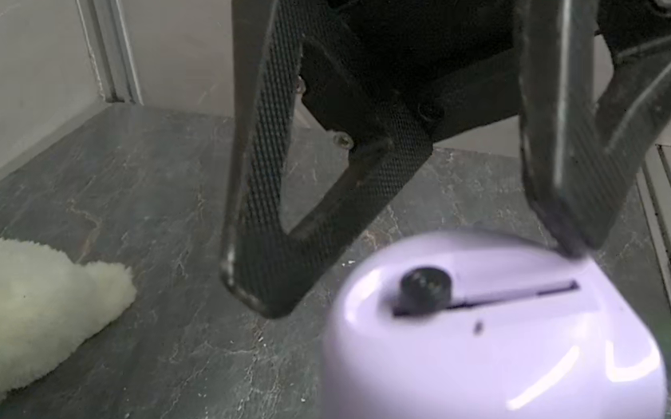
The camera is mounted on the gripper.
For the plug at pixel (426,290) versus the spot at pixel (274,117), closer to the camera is the plug at pixel (426,290).
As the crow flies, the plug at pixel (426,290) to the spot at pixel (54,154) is 742 mm.
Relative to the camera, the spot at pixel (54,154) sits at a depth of 732 mm.
